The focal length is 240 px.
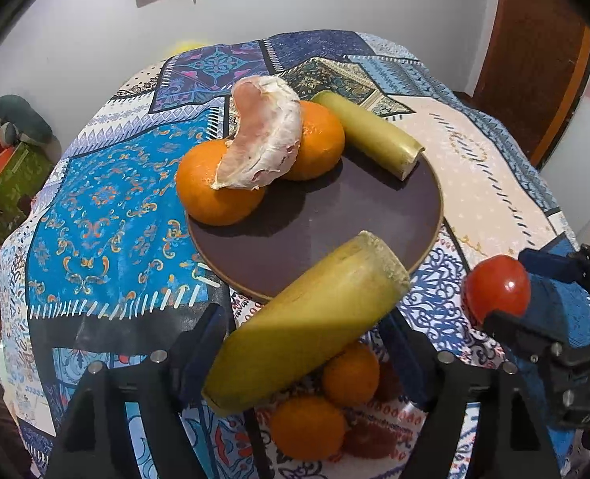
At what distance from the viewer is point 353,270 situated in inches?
3.66

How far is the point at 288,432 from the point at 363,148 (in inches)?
7.46

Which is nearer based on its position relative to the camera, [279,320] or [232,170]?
[279,320]

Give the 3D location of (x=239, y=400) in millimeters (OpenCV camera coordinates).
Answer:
(-26, 74, 92)

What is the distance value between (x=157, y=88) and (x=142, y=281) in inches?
13.54

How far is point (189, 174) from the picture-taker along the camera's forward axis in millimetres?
137

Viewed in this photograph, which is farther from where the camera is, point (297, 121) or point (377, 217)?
point (377, 217)

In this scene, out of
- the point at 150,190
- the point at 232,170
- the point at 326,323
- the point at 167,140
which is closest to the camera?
the point at 326,323

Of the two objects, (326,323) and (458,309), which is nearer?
(326,323)

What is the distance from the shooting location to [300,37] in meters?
0.392

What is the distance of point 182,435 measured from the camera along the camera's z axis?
0.041 metres

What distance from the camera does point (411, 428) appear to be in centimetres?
9.2

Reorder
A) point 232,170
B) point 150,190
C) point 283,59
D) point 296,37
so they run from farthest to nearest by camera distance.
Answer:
point 296,37 > point 283,59 > point 150,190 > point 232,170

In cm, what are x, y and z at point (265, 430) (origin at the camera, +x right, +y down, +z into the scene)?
(-1.7, 10.3, 10.1)

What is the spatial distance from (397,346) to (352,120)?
0.163 metres

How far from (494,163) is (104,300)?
0.410m

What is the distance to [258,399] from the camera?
0.095m

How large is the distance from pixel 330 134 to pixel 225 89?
0.269 metres

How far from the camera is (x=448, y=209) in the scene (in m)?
0.173

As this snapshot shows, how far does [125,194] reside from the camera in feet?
0.627

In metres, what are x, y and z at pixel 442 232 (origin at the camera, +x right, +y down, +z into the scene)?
(0.110, -0.006, 0.159)

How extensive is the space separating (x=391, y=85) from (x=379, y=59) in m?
0.096

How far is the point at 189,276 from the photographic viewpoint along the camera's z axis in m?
0.145
